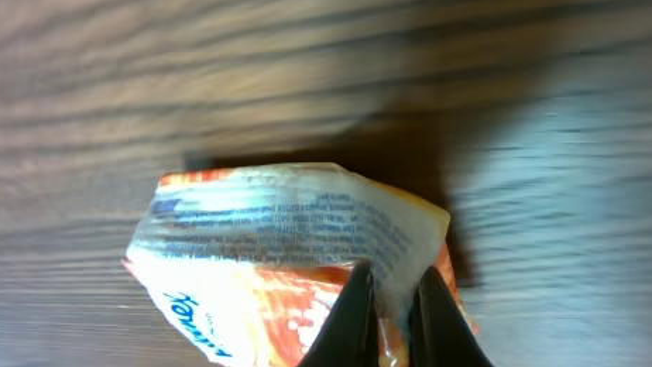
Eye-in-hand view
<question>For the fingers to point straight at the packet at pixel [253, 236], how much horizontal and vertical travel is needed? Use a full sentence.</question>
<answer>The horizontal and vertical correction to target the packet at pixel [253, 236] is 31 mm left and 8 mm up.</answer>
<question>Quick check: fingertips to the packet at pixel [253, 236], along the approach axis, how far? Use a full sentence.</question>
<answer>Moving straight along its axis, the tool tip reaches the level of the packet at pixel [253, 236] after 8 mm.</answer>
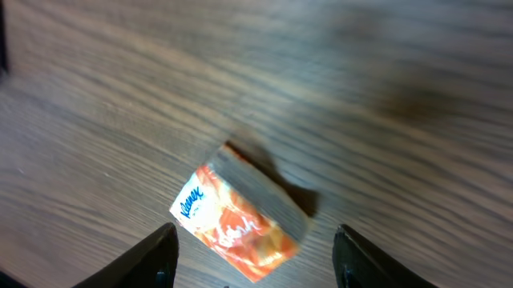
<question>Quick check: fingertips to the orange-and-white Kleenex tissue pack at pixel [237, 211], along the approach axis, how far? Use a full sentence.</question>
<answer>Moving straight along its axis, the tool tip reaches the level of the orange-and-white Kleenex tissue pack at pixel [237, 211] after 39 mm.</answer>
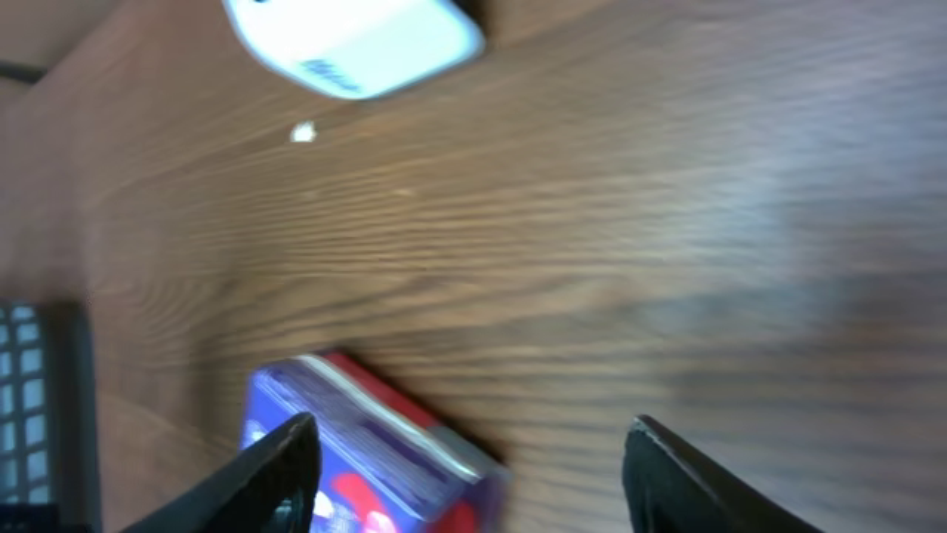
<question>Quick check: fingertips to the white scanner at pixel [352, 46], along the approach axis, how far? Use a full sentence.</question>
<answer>Moving straight along its axis, the tool tip reaches the level of the white scanner at pixel [352, 46] after 141 mm.</answer>
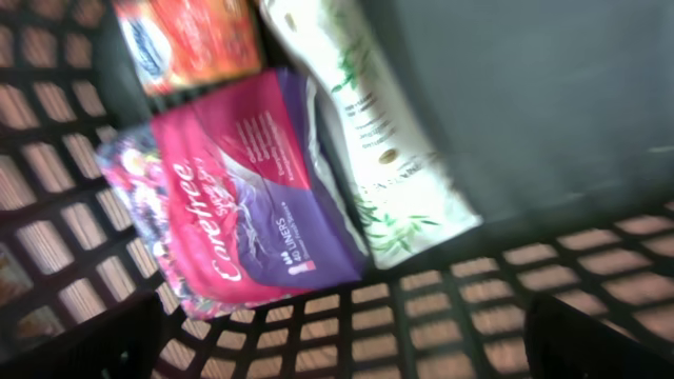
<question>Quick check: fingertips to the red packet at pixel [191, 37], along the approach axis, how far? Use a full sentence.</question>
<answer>Moving straight along its axis, the tool tip reaches the level of the red packet at pixel [191, 37] after 146 mm.</answer>
